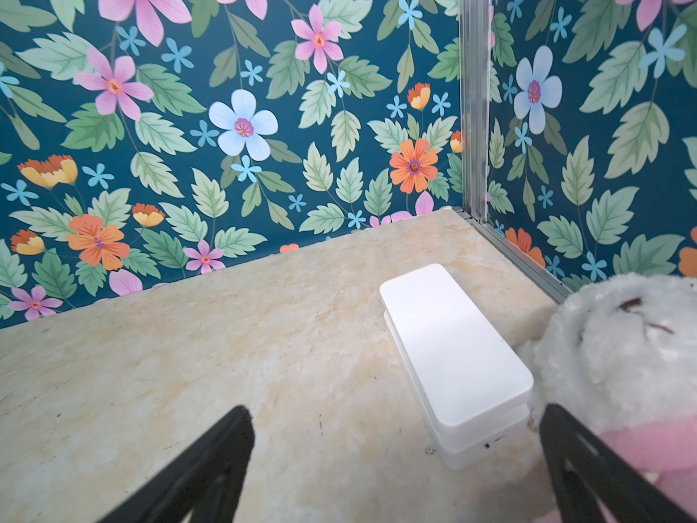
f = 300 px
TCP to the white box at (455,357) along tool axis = 95 millimetres
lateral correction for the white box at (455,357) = right
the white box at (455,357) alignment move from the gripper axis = 47 millimetres to the right, 68 millimetres down
